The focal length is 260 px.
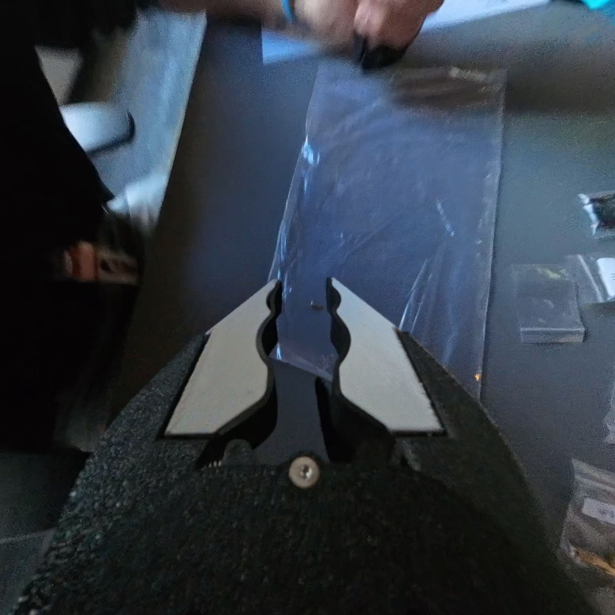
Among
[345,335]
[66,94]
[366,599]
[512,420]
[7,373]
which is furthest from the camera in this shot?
[66,94]

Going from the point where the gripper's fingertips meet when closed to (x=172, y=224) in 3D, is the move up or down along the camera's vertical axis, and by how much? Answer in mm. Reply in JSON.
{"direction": "up", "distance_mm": 64}

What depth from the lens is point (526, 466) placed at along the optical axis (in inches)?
6.79

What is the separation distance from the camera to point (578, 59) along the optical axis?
233mm

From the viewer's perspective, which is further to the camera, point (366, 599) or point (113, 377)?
point (113, 377)

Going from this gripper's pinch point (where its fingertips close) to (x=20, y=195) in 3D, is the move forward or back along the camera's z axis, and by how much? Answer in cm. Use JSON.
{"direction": "forward", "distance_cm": 10.4}

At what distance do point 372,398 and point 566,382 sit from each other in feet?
0.650

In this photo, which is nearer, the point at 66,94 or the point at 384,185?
the point at 384,185

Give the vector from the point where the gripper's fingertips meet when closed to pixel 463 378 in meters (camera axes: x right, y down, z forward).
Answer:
(0.115, 0.067, 0.036)

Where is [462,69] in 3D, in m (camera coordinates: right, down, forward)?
(0.148, -0.227, 0.246)

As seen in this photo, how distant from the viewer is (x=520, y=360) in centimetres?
18.6

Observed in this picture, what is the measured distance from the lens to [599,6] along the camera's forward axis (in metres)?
0.237

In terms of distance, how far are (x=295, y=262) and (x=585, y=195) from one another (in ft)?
0.782

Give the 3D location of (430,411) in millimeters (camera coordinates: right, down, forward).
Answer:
(32, 27, 67)

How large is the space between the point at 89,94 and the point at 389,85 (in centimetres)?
187.1

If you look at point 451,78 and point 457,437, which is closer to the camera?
point 457,437

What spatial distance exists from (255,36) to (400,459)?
1.360ft

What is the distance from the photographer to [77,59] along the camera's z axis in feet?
4.425

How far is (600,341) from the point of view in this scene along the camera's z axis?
0.599 feet

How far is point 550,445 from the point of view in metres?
0.173

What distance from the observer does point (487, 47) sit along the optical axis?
0.248 m

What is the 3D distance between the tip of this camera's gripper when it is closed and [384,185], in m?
0.139

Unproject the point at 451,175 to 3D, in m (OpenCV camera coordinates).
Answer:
(0.125, -0.115, 0.224)

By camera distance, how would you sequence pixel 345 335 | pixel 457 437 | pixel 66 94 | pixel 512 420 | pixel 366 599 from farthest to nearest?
pixel 66 94 → pixel 512 420 → pixel 345 335 → pixel 457 437 → pixel 366 599

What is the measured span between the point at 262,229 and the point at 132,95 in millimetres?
1710

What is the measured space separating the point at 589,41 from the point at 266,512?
429 millimetres

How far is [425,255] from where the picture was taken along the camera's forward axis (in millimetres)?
212
